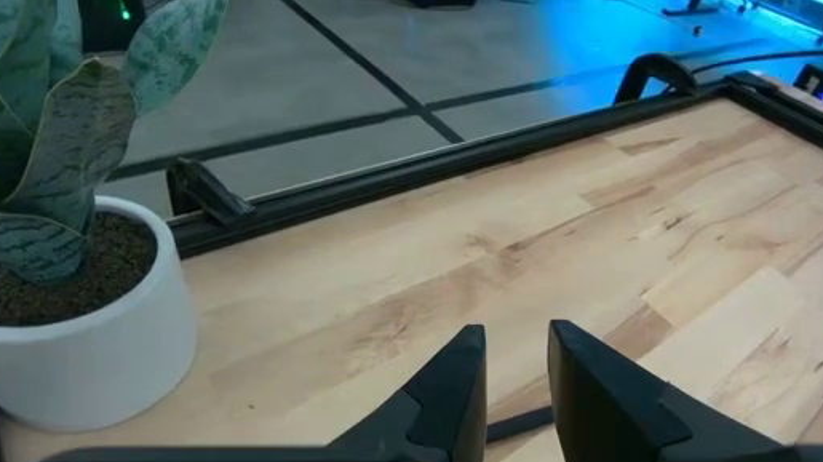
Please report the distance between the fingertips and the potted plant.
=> I estimate 20.9 centimetres.
